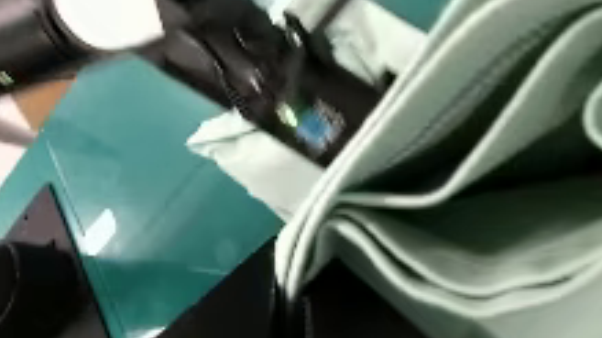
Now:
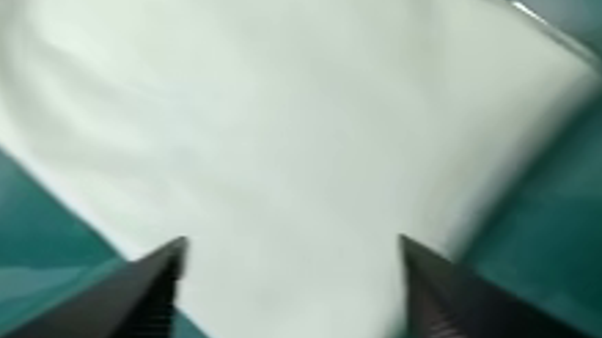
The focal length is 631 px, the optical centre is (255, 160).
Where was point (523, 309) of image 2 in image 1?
on the gripper
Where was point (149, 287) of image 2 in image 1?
on the gripper
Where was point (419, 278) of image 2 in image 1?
on the gripper
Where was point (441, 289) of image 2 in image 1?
on the gripper
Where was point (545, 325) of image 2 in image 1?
on the gripper
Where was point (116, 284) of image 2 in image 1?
on the gripper
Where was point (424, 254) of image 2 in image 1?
on the gripper
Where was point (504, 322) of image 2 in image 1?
on the gripper
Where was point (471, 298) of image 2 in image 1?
on the gripper
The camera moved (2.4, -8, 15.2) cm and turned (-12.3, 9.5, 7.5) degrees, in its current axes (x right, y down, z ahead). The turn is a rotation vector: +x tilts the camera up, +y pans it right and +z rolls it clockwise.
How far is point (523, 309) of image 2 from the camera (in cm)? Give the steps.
Same point in image 1: it moves with the camera, so can't triangulate
Depth ≈ 12.3 cm
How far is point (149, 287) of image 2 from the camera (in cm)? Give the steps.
Same point in image 1: it moves with the camera, so can't triangulate
Depth ≈ 13.9 cm
